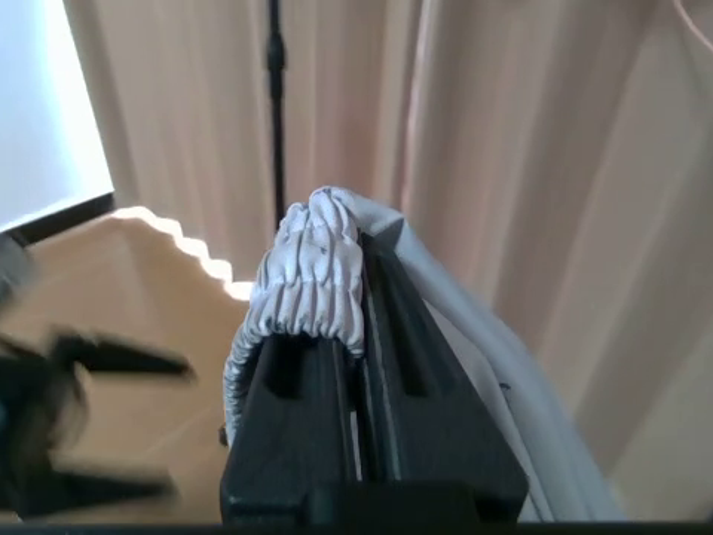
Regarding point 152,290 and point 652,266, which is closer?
point 652,266

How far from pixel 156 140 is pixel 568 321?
1.092 m

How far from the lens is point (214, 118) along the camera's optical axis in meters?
1.045

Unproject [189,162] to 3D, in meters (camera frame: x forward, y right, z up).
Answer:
(1.239, -0.445, 0.279)

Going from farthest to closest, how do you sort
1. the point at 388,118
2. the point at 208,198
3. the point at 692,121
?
the point at 208,198 → the point at 388,118 → the point at 692,121

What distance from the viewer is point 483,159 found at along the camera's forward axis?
2.486 ft

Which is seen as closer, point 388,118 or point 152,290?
point 388,118

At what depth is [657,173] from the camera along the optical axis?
637 mm

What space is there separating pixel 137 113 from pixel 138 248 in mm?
487

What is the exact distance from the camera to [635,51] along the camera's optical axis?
0.574 meters

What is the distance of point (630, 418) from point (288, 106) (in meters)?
0.819

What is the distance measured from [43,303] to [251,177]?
83.7 centimetres

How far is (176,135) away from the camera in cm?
120.6

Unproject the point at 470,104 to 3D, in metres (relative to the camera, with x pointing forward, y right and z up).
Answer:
(0.716, 0.162, 0.236)

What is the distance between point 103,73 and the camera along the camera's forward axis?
49.93 inches

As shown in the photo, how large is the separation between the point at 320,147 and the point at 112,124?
0.830 meters

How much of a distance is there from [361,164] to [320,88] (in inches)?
6.25

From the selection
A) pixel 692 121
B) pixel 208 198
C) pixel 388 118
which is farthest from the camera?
pixel 208 198

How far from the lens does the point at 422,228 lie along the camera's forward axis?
2.931 ft

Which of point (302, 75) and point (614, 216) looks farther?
point (302, 75)

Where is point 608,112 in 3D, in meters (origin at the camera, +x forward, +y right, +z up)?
(0.618, 0.305, 0.190)

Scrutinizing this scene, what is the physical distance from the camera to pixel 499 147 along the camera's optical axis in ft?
2.425

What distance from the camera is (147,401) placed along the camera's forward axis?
114.9 centimetres
